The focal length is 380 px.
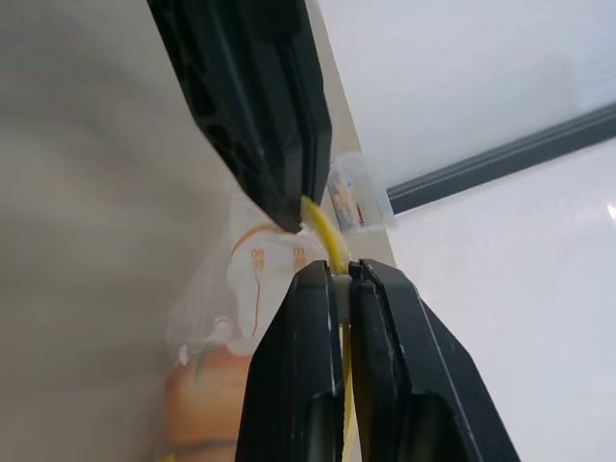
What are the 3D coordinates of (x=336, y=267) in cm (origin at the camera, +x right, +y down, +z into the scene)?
(0.7, 0.9, 9.2)

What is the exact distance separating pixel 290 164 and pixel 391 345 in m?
0.052

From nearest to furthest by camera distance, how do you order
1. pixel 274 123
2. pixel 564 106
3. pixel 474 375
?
pixel 474 375, pixel 274 123, pixel 564 106

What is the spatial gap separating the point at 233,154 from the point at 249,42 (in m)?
0.028

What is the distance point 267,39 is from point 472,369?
75 millimetres

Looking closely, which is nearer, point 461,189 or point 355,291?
point 355,291

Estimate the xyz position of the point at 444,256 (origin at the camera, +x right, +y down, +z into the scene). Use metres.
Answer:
(0.283, 0.053, 0.795)

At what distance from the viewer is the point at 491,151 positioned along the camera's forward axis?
0.787 m

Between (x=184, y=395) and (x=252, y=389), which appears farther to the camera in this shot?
(x=184, y=395)

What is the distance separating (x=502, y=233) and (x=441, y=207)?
12.6 cm

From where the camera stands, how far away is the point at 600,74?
0.719m

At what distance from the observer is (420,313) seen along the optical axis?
2.72 inches

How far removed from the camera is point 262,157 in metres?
0.093

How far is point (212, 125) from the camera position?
3.79 inches

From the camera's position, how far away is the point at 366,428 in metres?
0.066

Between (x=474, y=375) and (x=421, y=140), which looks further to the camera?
(x=421, y=140)

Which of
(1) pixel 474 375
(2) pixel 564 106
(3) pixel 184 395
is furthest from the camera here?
(2) pixel 564 106

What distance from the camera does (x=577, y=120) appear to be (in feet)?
2.434

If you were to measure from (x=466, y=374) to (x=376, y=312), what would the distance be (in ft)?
0.059

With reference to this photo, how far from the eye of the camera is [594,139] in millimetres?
723

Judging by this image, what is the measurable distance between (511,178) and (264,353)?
820 millimetres

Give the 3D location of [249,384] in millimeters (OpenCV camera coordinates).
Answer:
(-10, 25, 63)

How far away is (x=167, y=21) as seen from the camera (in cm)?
8.6
